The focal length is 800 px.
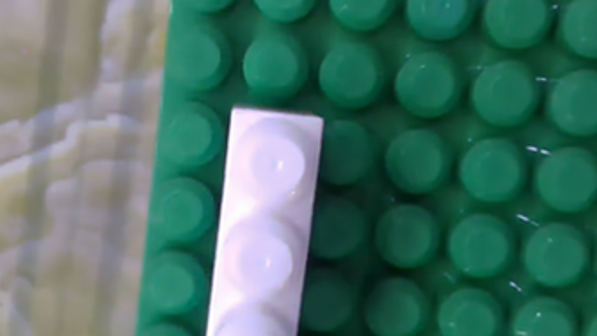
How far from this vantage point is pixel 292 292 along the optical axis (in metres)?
0.271

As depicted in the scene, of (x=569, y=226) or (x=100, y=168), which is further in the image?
(x=100, y=168)

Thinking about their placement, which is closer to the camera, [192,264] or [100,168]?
[192,264]

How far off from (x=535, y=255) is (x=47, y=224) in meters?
0.227

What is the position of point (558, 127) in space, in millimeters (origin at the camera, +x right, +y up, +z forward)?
(107, 17, 339)

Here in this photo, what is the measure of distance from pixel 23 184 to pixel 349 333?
0.564ft

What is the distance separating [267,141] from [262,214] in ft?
0.082

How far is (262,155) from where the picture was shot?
0.261 metres

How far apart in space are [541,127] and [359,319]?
11.1 cm

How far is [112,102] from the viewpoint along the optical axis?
0.383 m

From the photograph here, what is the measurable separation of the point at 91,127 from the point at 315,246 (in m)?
0.128

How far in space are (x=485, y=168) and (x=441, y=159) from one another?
19 mm

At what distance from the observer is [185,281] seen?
13.00 inches

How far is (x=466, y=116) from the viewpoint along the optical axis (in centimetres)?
34.0

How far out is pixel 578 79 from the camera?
337 mm

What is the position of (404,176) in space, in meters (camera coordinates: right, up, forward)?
(0.044, -0.004, 0.338)

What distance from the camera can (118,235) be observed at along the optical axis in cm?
39.0

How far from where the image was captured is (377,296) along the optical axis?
0.343 m

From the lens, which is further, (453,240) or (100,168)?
(100,168)

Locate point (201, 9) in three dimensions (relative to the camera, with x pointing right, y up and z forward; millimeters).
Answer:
(-39, 64, 325)

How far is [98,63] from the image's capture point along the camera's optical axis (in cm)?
38.1
